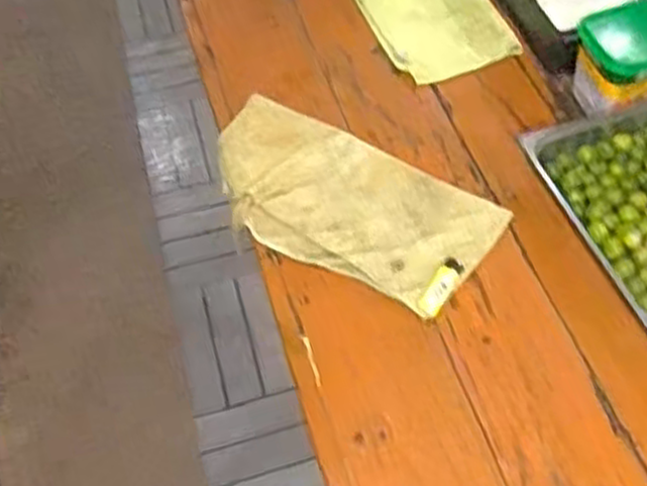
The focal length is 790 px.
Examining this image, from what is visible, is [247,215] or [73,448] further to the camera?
[73,448]

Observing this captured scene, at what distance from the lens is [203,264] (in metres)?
1.926

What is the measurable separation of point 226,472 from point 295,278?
2.622 feet

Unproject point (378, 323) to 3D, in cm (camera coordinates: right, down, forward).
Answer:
(6.3, 9.3, 90.5)

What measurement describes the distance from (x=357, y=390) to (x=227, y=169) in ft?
1.244

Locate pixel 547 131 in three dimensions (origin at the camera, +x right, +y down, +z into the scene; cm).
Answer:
(29.6, -14.7, 101.7)

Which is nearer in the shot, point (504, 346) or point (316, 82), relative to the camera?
point (504, 346)

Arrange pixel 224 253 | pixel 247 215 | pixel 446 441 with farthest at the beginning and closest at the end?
pixel 224 253 > pixel 247 215 > pixel 446 441

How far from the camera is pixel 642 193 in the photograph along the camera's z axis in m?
0.979

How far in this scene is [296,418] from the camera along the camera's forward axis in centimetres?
166.3

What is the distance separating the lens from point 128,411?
1.749m

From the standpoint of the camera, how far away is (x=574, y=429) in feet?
2.684

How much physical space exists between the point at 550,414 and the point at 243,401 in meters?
0.981

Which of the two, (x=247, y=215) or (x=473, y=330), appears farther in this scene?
(x=247, y=215)

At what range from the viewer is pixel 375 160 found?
1053 millimetres

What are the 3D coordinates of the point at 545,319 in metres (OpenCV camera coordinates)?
(0.257, 0.089, 0.894)

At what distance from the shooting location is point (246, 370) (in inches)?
69.26

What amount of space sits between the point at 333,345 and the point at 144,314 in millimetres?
1115

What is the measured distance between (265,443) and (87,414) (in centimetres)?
41.8

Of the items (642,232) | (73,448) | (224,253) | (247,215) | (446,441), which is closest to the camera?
(446,441)

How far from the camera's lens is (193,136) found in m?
2.101

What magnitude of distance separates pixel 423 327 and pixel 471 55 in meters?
0.555

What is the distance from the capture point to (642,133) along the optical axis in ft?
3.390
